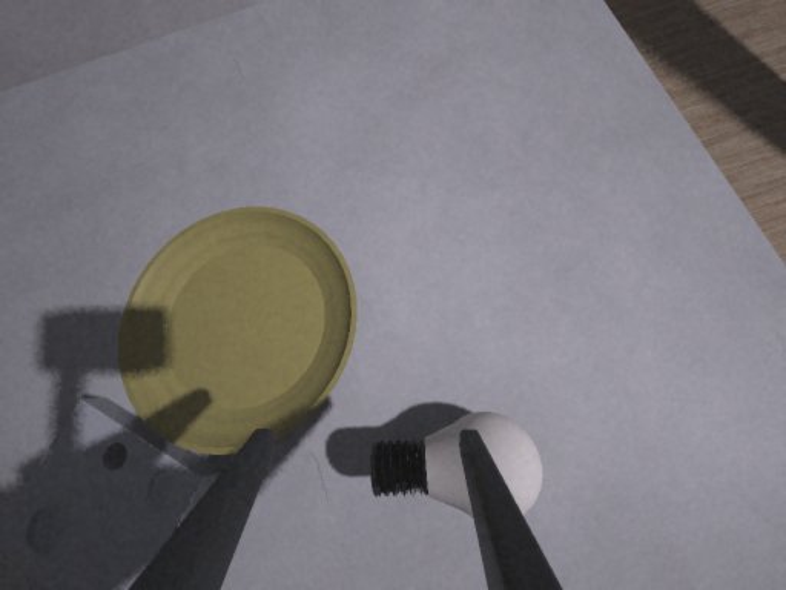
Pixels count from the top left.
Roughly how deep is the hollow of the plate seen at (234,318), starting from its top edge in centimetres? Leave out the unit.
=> 1
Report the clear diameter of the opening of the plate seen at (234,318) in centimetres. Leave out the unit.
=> 15
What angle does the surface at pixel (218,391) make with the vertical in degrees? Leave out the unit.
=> 90
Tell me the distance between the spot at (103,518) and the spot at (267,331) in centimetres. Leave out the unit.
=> 13
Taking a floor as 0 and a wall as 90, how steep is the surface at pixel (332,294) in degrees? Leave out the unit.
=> 26
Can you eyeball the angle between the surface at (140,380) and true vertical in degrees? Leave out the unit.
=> 56
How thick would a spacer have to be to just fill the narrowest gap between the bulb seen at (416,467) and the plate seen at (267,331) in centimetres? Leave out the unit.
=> 4
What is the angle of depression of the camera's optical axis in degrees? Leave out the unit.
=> 73
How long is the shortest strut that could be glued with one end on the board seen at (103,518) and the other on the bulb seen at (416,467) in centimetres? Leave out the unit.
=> 10
